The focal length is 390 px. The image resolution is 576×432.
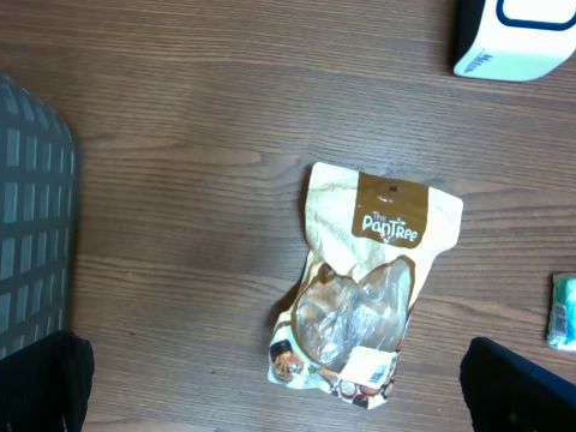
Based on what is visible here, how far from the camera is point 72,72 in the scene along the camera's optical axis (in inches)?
14.95

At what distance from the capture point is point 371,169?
1.308 feet

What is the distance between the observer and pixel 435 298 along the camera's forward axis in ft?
1.33

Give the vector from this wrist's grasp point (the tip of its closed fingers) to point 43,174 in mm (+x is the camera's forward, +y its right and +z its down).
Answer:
(200, -186, -66)

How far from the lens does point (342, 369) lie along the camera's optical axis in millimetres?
366

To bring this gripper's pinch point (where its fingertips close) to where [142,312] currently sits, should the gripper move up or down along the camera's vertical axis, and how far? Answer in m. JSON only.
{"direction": "down", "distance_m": 0.064}

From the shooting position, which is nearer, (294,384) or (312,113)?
(294,384)

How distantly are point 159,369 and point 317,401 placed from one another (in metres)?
0.17

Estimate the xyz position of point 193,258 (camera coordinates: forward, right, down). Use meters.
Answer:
(0.391, -0.095, 0.043)

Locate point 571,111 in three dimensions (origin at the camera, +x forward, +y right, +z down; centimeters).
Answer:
(40.9, 29.2, -10.8)

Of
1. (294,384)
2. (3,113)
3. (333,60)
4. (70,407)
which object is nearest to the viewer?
(70,407)

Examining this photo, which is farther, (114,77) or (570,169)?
(570,169)

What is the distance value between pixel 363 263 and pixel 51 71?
36.1cm

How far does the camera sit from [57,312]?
0.35 m

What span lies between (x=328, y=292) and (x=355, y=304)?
28mm

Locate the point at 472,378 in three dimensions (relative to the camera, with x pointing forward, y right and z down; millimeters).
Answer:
(93, 44, 39)

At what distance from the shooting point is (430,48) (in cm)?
39.9

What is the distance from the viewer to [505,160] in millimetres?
407

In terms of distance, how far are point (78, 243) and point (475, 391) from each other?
1.275ft

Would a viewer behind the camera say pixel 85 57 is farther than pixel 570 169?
No

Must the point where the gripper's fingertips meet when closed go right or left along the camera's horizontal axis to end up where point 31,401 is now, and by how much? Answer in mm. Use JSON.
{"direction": "left", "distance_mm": 47}

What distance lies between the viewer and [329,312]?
0.37 meters

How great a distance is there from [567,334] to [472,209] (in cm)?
14.8

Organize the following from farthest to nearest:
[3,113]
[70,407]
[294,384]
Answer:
[294,384] > [3,113] > [70,407]

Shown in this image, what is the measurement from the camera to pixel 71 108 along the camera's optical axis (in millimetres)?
381

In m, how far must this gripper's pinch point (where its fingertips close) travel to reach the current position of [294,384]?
0.30

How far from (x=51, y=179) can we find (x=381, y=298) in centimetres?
31.0
